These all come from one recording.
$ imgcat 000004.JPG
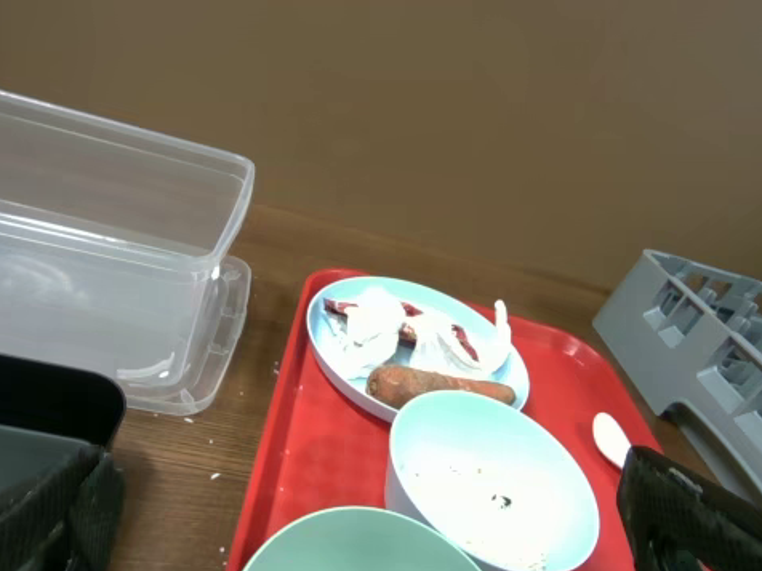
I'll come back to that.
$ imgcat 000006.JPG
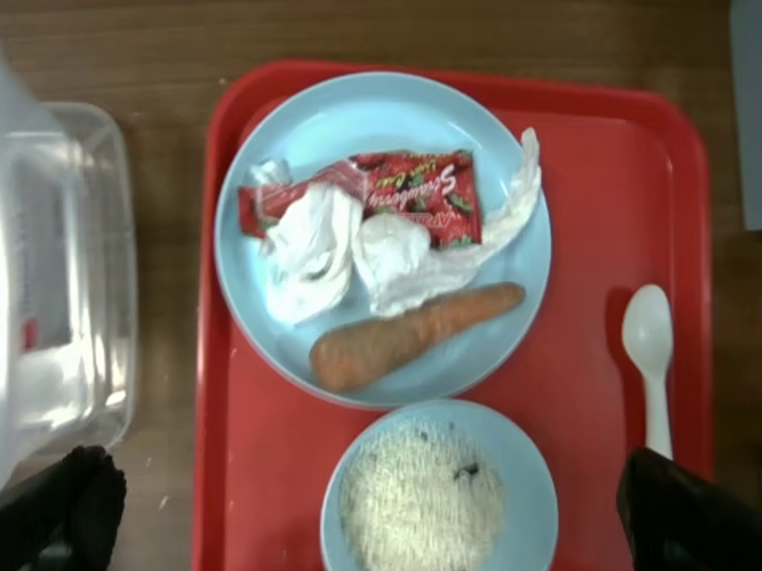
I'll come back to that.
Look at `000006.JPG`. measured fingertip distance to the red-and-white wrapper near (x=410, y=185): 21 cm
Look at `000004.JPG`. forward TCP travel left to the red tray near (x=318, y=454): 17 cm
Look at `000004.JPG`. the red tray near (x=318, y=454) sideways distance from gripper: 3 cm left
